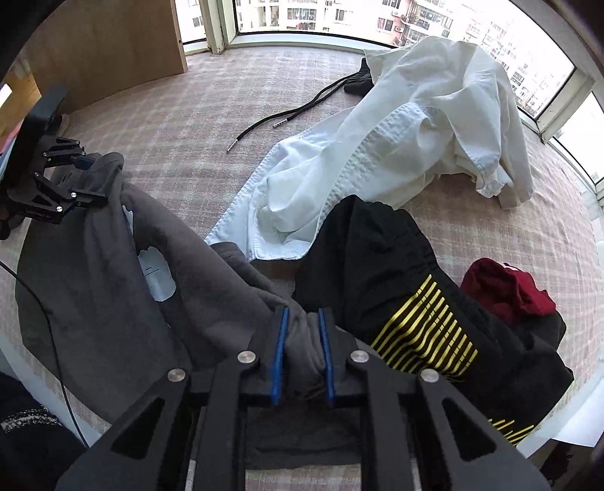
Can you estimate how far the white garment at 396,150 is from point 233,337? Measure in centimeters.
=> approx 19.9 cm
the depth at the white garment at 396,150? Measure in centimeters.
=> It's 18.0 cm away.
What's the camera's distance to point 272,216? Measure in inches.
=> Roughly 7.5 in.
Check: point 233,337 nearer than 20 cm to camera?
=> Yes.
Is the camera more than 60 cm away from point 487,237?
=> No.
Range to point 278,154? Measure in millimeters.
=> Its depth is about 231 mm.
